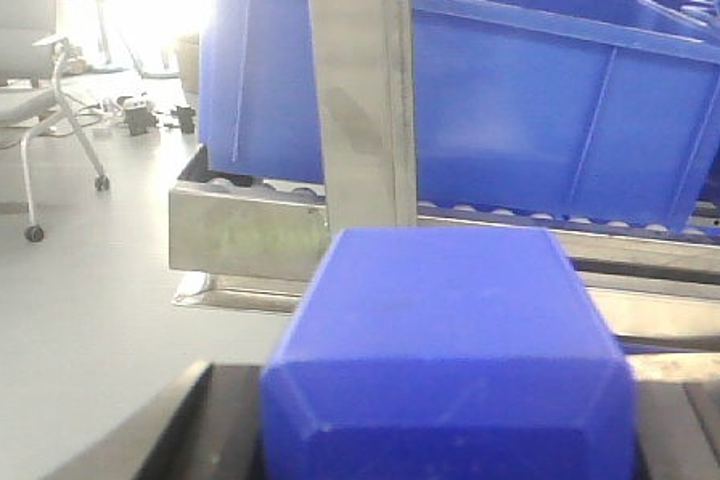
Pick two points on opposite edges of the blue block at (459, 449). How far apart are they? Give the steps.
Actual size ≈ 4.1 cm
Edge pixels: (265, 449), (634, 449)
Apparent size = 634 − 265 = 369 px
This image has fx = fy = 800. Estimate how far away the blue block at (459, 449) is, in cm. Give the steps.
Depth = focal length × actual size / apparent size = 800 × 4.1 / 369 = 8.9 cm
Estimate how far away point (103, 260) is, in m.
2.295
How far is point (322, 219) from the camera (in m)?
0.594
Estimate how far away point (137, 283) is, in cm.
217.1
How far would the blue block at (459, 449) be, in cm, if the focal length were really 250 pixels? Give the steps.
Depth = focal length × actual size / apparent size = 250 × 4.1 / 369 = 2.8 cm
